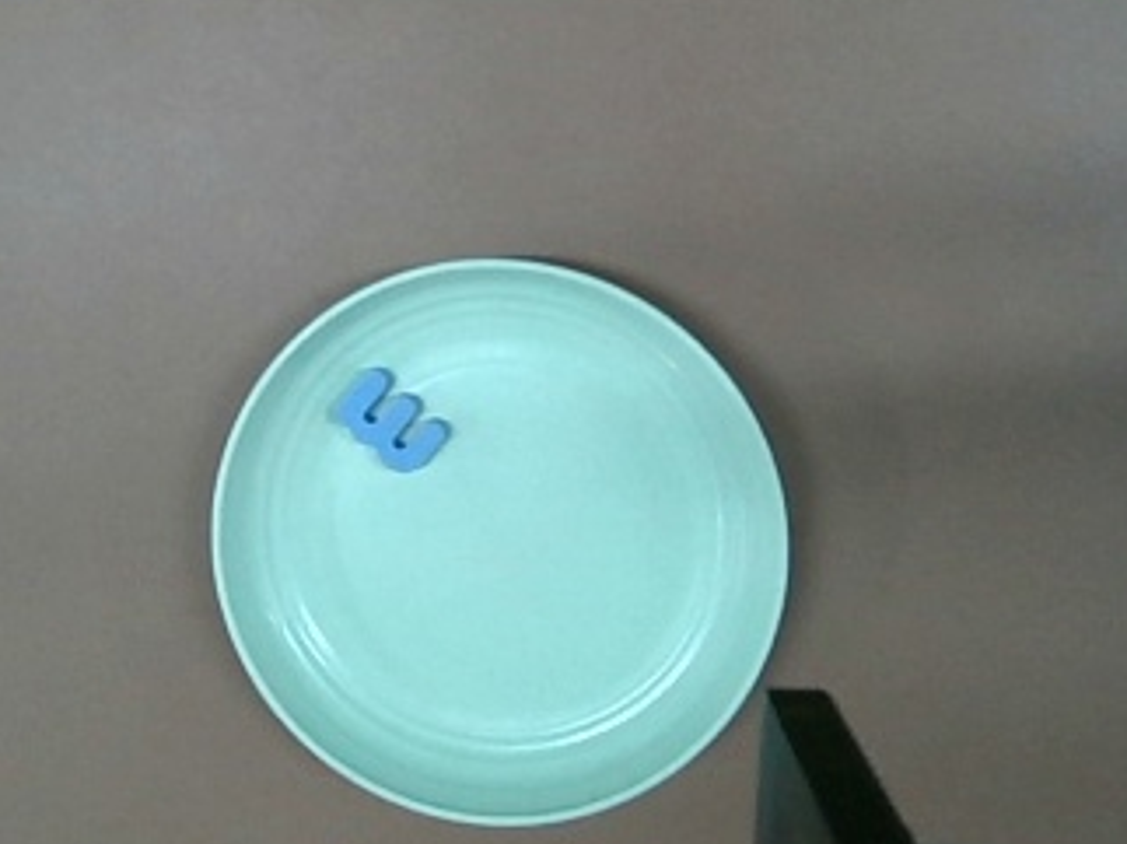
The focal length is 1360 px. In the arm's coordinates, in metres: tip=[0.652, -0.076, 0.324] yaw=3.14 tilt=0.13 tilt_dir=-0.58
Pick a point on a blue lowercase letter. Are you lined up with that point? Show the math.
Blue lowercase letter: at (400, 418)
Spot straight below the gripper: (518, 395)
Gap right in the image ≈ -0.043 m
Gap up in the image ≈ -0.008 m
Image right, in the arm's axes = (cos(yaw), sin(yaw)) = (cos(3.14), sin(3.14)) = (-1.000, 0.002)
Image up, in the arm's axes = (-sin(yaw), cos(yaw)) = (-0.002, -1.000)
Move = gap right * image right + gap up * image up = -0.043 * (-1.000, 0.002) + (-0.008) * (-0.002, -1.000) = (0.043, 0.008) m
Target = tip + move = (0.652, -0.076) + (0.043, 0.008) = (0.695, -0.068) m
Length of the move = sqrt(0.043^2 + 0.008^2) = 0.044 m
Lined up (within 0.02 m)? 0.044 >= 0.02, so no
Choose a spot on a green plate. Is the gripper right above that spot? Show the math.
Green plate: at (540, 618)
Spot straight below the gripper: (518, 395)
Gap right in the image ≈ 0.006 m
Gap up in the image ≈ -0.082 m
Image right, in the arm's axes = (cos(yaw), sin(yaw)) = (cos(3.14), sin(3.14)) = (-1.000, 0.002)
Image up, in the arm's axes = (-sin(yaw), cos(yaw)) = (-0.002, -1.000)
Move = gap right * image right + gap up * image up = 0.006 * (-1.000, 0.002) + (-0.082) * (-0.002, -1.000) = (-0.006, 0.082) m
Target = tip + move = (0.652, -0.076) + (-0.006, 0.082) = (0.646, 0.006) m
Length of the move = sqrt((-0.006)^2 + 0.082^2) = 0.082 m
Lined up (within 0.02 m)? 0.082 >= 0.02, so no
